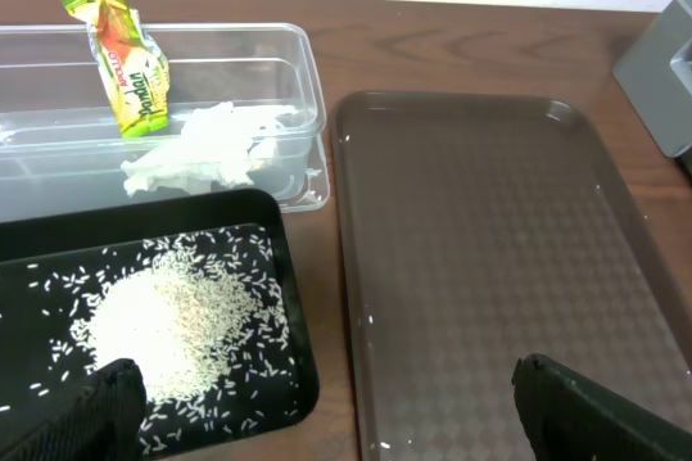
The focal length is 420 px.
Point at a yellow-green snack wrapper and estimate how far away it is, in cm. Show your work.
Pixel: (134, 66)
Opposite edges: (99, 70), (156, 44)
Size in the image = sqrt((156 - 99)**2 + (70 - 44)**2) = 63 px
Actual size ~ 5.2 cm
Depth = focal length * actual size / size in the image = 420 * 5.2 / 63 = 34.7 cm
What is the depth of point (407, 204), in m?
0.41
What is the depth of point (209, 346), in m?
0.32
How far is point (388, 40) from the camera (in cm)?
53.4
